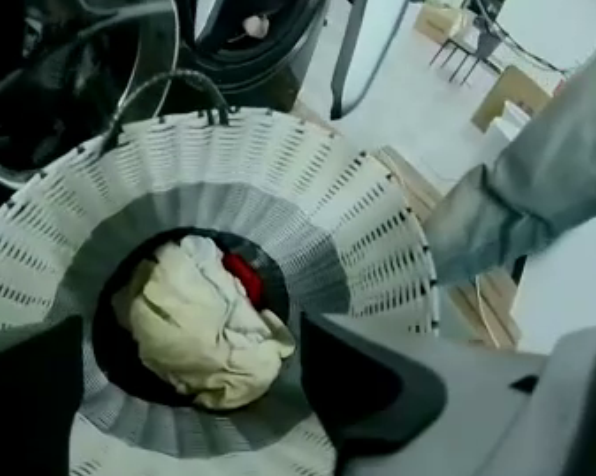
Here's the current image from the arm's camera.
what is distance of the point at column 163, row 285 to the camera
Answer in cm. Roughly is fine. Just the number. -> 41
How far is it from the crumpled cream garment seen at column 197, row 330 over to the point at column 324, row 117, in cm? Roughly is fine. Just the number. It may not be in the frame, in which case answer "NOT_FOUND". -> 101
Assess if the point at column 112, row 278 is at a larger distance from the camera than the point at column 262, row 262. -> no
